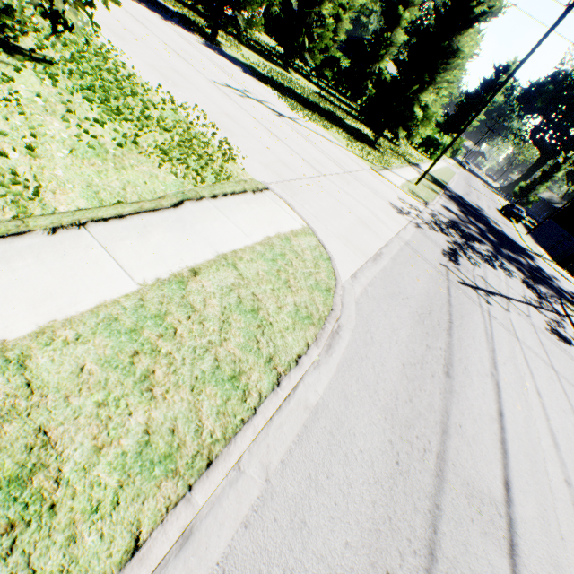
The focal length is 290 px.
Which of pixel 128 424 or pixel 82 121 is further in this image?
pixel 82 121

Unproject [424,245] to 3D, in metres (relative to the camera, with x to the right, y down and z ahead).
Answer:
(5.04, -1.53, 10.52)

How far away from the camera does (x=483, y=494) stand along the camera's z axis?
158 inches

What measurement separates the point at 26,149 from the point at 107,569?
4916 millimetres

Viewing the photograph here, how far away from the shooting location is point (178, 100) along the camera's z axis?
7941 mm

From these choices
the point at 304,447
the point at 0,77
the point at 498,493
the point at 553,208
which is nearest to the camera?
the point at 304,447

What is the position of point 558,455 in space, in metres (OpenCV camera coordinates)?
(5.31, 3.29, 5.61)

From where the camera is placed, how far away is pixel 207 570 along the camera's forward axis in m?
2.17

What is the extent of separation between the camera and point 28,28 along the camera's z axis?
6371 mm

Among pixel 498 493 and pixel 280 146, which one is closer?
pixel 498 493

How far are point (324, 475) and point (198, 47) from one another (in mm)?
17710

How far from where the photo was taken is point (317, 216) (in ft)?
24.0

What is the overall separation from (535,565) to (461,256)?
1063cm

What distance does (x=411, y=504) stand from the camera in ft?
11.0

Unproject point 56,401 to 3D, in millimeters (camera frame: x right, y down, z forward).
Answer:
(-1843, 916, 2299)

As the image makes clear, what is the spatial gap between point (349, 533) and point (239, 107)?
12100mm

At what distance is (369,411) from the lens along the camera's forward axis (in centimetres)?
401

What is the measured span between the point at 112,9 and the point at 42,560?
15941 mm

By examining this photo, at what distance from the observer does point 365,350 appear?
4.82 m

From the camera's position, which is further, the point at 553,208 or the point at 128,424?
the point at 553,208

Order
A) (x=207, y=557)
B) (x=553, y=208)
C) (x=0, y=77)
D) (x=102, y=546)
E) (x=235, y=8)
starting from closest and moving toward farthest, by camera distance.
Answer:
(x=102, y=546)
(x=207, y=557)
(x=0, y=77)
(x=235, y=8)
(x=553, y=208)

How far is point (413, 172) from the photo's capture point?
68.7ft

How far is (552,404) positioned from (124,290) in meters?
9.60
